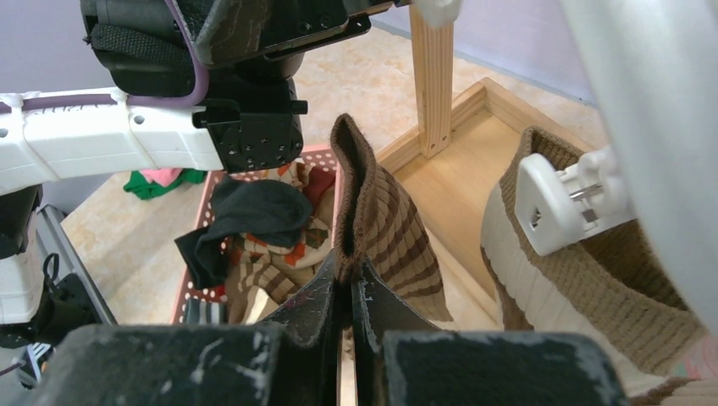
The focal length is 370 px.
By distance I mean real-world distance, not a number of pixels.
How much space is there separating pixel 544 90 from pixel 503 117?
9.6 cm

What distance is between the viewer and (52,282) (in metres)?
0.605

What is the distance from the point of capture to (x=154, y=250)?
614 mm

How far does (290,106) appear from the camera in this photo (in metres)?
0.254

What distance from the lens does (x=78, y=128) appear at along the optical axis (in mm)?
244

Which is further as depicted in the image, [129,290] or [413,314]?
[129,290]

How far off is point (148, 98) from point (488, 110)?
1.539 feet

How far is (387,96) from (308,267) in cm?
33.7

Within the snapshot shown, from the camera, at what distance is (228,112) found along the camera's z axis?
251mm

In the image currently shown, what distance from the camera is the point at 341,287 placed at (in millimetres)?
106

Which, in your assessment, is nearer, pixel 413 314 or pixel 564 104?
pixel 413 314

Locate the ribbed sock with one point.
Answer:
[593,296]

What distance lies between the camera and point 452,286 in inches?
18.19

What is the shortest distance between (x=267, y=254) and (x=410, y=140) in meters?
0.252

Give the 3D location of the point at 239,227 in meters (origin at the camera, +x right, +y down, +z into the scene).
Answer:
(-0.148, 0.028, 0.450)

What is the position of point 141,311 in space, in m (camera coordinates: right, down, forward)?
(-0.339, 0.165, 0.565)

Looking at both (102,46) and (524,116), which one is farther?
(524,116)

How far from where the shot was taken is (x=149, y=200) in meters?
0.673
